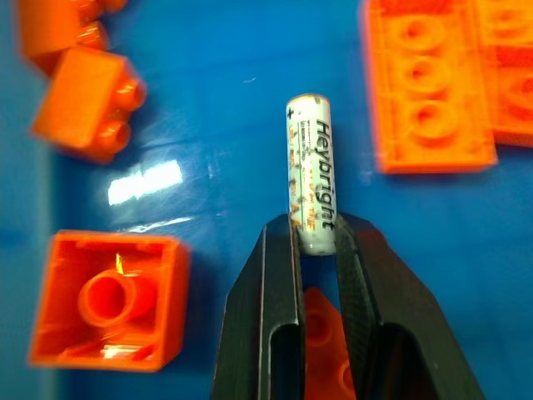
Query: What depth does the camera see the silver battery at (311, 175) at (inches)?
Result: The z-distance from the camera to the silver battery at (311, 175) is 4 in.
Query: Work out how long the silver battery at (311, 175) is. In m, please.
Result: The real-world length of the silver battery at (311, 175) comes to approximately 0.05 m.
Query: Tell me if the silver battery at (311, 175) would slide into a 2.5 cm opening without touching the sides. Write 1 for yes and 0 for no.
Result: 1
